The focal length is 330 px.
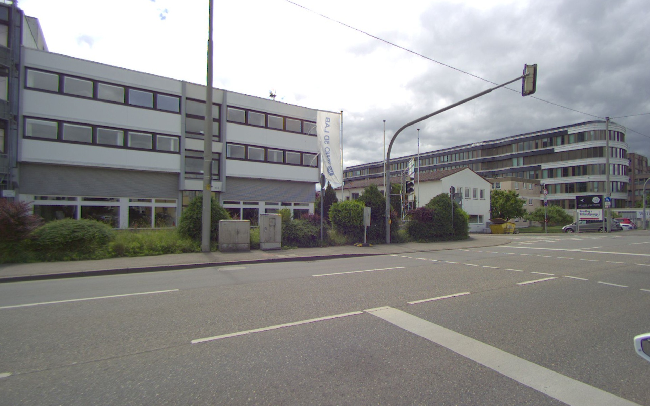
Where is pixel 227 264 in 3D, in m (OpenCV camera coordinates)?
(-2.92, 1.66, 9.74)

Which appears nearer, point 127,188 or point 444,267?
point 444,267

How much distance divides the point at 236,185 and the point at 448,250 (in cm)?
2513

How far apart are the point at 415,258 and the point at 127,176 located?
89.3ft

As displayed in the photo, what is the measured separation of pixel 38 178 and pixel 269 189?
19.0 meters

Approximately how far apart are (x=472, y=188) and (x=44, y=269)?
50.7 meters

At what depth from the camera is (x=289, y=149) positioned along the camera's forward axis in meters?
36.9

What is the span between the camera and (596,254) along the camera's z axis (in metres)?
11.4

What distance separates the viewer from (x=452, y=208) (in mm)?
20257

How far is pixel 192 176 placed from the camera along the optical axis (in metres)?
31.5

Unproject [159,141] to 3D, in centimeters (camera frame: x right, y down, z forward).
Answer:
(-1781, -651, 3533)

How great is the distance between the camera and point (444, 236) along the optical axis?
18.9 meters

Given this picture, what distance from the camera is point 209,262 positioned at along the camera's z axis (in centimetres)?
996

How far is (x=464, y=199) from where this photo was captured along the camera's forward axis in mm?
44791

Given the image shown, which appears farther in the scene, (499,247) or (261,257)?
(499,247)

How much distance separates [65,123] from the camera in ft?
93.7

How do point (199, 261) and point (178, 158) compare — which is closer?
point (199, 261)

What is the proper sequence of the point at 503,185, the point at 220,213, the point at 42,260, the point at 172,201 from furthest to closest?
the point at 503,185 > the point at 172,201 > the point at 220,213 > the point at 42,260

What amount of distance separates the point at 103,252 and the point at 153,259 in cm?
233

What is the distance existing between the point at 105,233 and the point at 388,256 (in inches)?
382

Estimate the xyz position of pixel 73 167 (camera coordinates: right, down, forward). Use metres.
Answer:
(-20.30, -2.94, 26.65)

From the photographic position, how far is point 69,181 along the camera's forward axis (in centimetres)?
2649

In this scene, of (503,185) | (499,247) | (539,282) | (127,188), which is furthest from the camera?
(503,185)
